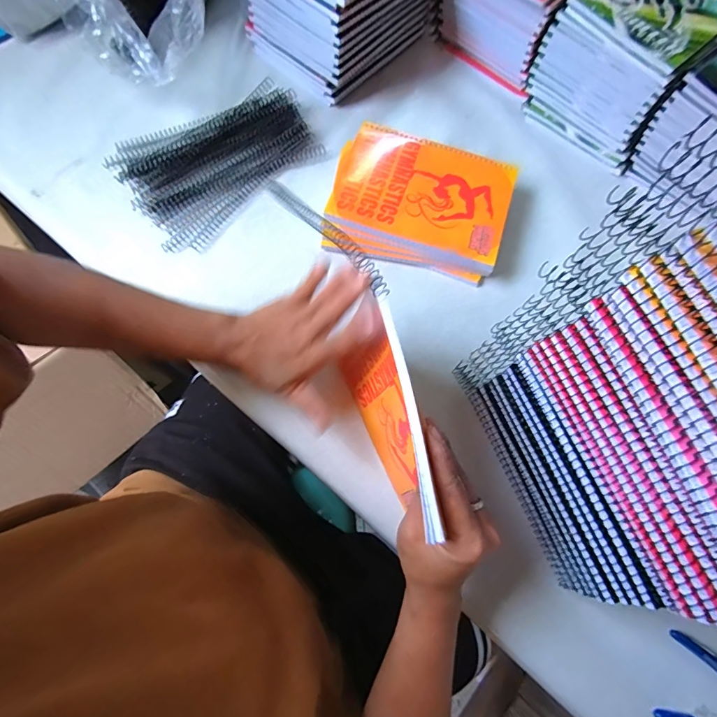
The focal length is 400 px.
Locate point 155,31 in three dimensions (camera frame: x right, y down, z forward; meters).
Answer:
(-0.243, -0.391, 0.474)

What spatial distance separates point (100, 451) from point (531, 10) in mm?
808

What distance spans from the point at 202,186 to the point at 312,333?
276mm

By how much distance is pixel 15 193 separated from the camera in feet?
1.535

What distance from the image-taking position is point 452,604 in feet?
0.963

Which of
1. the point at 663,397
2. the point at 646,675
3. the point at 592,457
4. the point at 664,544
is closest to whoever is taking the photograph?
the point at 663,397

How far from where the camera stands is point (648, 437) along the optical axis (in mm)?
237

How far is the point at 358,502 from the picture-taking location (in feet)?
1.248

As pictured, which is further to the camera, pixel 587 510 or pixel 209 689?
pixel 587 510

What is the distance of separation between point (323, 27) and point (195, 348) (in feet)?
1.345

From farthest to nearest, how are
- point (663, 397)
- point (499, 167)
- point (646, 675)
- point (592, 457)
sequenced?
point (499, 167) > point (646, 675) > point (592, 457) > point (663, 397)

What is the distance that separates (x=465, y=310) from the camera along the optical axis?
0.450m

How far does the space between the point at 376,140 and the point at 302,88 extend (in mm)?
137

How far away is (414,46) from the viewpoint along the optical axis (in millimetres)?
576

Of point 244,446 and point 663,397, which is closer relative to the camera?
point 663,397

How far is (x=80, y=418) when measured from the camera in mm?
555

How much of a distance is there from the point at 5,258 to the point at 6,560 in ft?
0.703

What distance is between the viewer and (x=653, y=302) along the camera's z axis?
20.3 centimetres

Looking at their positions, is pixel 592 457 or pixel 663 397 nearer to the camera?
pixel 663 397

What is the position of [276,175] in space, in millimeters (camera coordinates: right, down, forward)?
(-102, -228, 494)

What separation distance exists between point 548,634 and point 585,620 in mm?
37

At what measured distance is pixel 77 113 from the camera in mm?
509

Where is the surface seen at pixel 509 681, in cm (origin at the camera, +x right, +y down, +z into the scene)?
(35.1, 74.9, 91.9)
